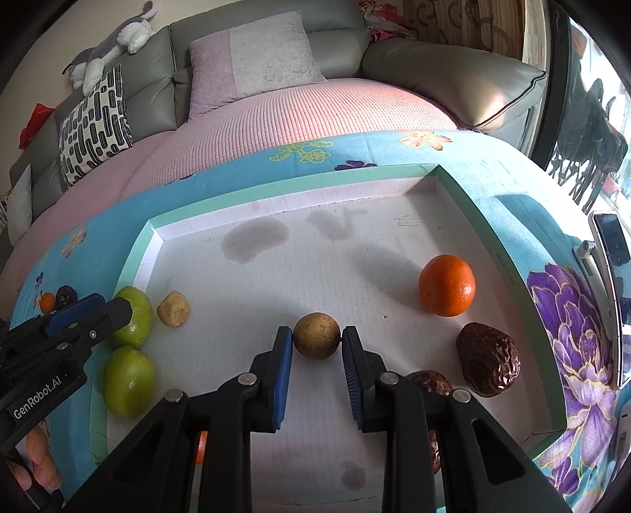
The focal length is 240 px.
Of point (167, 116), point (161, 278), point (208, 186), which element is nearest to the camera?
point (161, 278)

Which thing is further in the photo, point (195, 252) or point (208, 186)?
point (208, 186)

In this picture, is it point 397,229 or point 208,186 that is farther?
point 208,186

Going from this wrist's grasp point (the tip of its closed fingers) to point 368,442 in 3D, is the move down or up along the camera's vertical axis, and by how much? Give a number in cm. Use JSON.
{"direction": "down", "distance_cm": 5.3}

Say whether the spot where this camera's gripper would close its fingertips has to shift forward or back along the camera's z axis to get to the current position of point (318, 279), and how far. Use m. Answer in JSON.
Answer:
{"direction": "forward", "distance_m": 0.035}

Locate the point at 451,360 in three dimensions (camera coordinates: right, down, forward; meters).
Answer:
(0.080, 0.051, 0.117)

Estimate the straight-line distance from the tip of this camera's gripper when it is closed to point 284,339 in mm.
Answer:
29

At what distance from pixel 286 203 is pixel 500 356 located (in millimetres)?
194

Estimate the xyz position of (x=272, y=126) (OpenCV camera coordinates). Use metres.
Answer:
(-0.070, -0.245, 0.351)

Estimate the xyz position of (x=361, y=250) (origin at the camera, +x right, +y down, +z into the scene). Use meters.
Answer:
(0.035, -0.015, 0.173)

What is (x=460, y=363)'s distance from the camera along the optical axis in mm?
115

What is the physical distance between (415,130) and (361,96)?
0.581ft

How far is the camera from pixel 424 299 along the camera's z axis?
0.13m

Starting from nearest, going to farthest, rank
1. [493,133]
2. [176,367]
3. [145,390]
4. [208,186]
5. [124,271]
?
[145,390] < [176,367] < [124,271] < [208,186] < [493,133]

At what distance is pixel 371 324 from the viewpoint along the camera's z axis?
139 millimetres

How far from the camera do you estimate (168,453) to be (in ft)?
0.13

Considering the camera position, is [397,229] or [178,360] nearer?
[178,360]

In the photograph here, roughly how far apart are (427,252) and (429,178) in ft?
0.26

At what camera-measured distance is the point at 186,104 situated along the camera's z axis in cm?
63.2

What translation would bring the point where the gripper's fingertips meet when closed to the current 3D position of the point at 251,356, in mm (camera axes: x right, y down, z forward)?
(-40, 15, 8)

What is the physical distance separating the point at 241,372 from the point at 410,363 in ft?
0.33

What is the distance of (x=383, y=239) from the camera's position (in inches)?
6.94

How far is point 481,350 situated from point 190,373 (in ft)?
0.56

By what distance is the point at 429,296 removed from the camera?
125 millimetres

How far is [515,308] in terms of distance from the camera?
114 mm

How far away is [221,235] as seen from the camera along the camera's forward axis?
205 millimetres

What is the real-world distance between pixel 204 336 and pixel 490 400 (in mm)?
186
